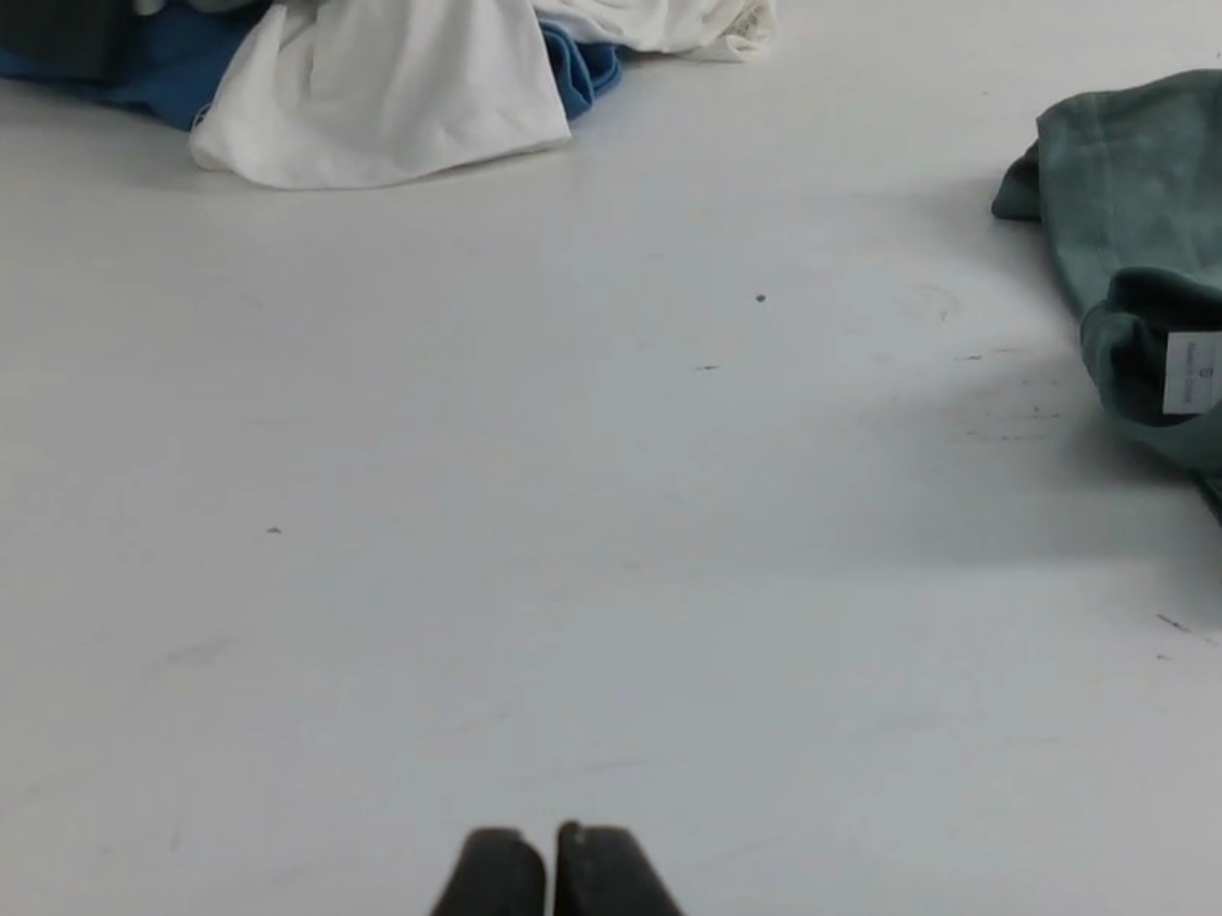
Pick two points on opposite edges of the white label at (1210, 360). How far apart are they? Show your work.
Actual size ≈ 1.9 cm
Opposite edges: (1208, 412), (1212, 331)
Size in pixels = sqrt((1212 - 1208)^2 + (412 - 331)^2) = 81 px
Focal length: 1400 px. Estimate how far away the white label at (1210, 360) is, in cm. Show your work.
Depth = focal length * actual size / size in pixels = 1400 * 1.9 / 81 = 32.8 cm
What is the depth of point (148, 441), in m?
0.402
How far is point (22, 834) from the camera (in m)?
0.293
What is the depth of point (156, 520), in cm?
37.4
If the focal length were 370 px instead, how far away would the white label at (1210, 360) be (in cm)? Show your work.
Depth = focal length * actual size / size in pixels = 370 * 1.9 / 81 = 8.7 cm
